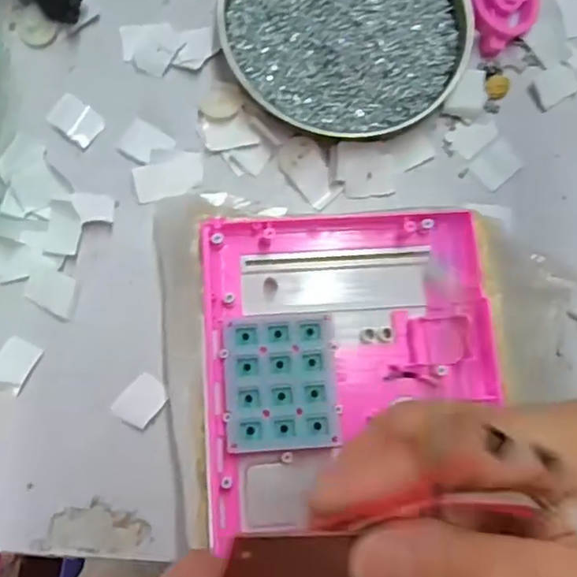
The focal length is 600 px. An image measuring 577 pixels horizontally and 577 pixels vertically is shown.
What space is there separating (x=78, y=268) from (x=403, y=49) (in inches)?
8.28

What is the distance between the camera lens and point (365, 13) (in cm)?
32.7

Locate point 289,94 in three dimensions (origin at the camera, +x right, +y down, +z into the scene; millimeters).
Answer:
(1, -107, 326)

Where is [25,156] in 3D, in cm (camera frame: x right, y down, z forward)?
(-14.1, -7.1, 31.8)

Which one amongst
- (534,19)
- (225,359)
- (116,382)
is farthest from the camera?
(534,19)

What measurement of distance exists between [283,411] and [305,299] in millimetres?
54

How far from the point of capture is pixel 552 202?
34.5cm

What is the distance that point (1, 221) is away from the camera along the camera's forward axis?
31.5 centimetres

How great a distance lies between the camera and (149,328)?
1.037ft

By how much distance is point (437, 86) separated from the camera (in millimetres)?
325

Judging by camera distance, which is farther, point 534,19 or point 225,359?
point 534,19

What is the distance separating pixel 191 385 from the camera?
0.277 m

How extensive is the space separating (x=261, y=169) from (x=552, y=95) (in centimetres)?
17.8

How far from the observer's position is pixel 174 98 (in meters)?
0.334

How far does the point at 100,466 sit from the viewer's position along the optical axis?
0.305 metres

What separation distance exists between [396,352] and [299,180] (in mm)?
107

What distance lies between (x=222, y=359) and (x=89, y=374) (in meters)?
0.077

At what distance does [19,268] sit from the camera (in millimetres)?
312

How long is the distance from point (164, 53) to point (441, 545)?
0.929 feet

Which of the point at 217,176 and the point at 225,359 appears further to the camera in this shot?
the point at 217,176

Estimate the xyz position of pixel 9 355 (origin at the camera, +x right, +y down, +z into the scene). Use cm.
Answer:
(-14.2, 3.4, 30.7)

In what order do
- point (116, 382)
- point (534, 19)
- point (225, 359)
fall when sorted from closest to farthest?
point (225, 359) < point (116, 382) < point (534, 19)

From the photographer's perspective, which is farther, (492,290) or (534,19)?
(534,19)
